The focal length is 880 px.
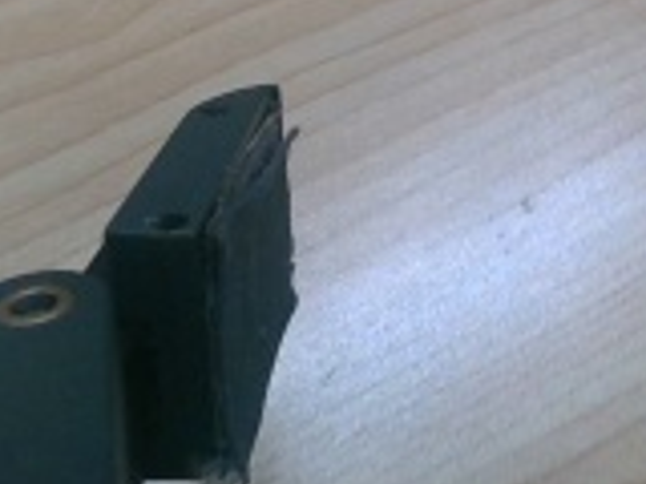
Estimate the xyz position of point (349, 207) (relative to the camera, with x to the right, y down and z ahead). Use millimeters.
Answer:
(5, -6, 157)

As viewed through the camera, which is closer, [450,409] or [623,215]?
[450,409]

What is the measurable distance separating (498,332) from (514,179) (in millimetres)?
32

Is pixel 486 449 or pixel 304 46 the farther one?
pixel 304 46

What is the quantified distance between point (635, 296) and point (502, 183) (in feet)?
0.105

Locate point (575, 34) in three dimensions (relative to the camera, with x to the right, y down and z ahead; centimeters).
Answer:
(5.5, -4.5, 18.3)

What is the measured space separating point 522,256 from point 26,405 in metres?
0.106

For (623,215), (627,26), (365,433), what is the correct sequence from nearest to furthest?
(365,433), (623,215), (627,26)

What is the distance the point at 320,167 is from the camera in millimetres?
161

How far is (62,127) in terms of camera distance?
0.527 feet

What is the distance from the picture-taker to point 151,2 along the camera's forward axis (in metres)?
0.176

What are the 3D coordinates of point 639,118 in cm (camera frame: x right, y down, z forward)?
(6.5, -2.5, 17.3)

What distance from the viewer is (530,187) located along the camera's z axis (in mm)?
163

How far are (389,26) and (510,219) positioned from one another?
0.050m

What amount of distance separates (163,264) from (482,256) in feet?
0.287

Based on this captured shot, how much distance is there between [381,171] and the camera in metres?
0.161

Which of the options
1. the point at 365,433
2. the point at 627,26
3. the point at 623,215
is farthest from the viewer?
the point at 627,26

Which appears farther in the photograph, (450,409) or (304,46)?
(304,46)

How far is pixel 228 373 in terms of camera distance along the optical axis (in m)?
0.084

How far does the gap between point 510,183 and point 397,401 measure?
4.8 cm

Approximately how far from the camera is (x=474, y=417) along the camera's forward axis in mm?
140

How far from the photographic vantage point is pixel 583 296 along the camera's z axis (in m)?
0.152

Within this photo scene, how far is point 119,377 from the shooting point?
0.068 meters
